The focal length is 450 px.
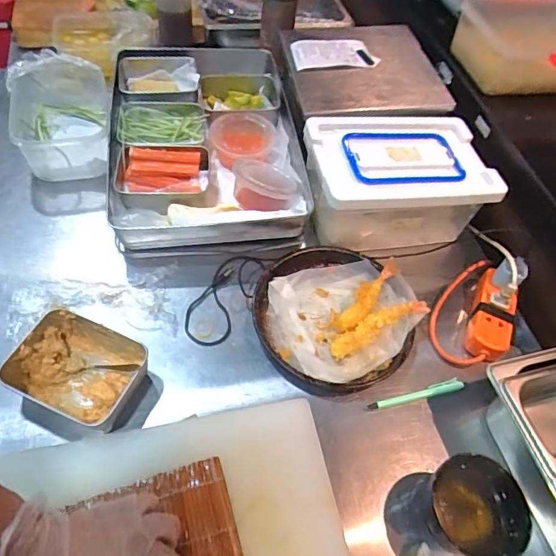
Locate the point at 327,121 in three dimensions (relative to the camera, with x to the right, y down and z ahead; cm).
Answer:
(7.0, -22.3, 64.2)

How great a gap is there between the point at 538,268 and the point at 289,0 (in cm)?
59.6

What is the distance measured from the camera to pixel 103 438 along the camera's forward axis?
0.489 meters

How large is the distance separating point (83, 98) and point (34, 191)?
21.0 cm

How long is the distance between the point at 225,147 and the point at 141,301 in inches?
11.06

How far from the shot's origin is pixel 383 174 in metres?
0.601

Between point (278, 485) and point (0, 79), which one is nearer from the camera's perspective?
point (278, 485)

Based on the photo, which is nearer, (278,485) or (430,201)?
(278,485)

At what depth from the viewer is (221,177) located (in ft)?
2.337

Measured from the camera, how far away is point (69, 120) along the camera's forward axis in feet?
2.536

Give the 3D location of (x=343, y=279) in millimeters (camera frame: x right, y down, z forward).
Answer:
(93, 2, 642)

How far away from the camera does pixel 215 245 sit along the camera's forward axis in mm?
655

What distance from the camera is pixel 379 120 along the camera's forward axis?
2.147 feet

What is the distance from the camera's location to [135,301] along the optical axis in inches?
23.39

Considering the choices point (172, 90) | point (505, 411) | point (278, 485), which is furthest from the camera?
point (172, 90)

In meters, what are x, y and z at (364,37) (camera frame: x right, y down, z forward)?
(0.145, -0.402, 0.754)

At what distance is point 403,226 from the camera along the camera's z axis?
635 mm

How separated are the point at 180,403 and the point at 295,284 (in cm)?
21.7

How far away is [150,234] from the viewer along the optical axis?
607 mm

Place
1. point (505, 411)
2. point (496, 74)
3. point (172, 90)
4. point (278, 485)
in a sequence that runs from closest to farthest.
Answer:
point (278, 485) → point (505, 411) → point (496, 74) → point (172, 90)

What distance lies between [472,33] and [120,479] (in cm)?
75.7

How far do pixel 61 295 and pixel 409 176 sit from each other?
484 millimetres

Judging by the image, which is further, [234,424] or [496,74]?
[496,74]
